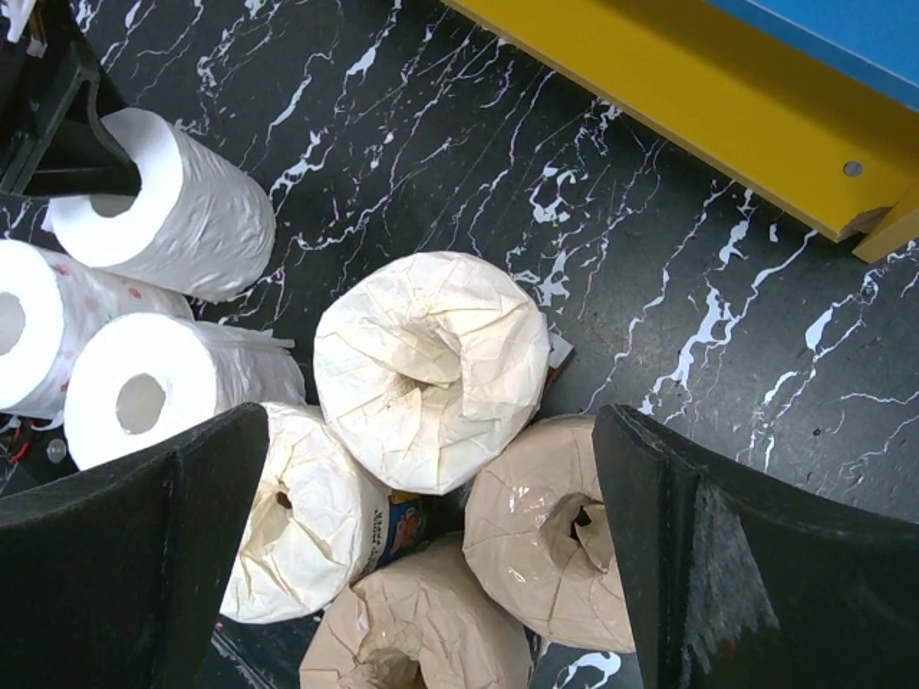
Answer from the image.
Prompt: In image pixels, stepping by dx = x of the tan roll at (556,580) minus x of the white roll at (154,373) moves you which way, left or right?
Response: Right.

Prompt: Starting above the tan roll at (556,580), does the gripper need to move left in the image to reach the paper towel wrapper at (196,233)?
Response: Yes.

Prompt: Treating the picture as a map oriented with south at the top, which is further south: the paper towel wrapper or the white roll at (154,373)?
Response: The paper towel wrapper.

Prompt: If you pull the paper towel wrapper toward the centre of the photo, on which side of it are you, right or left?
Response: Right.

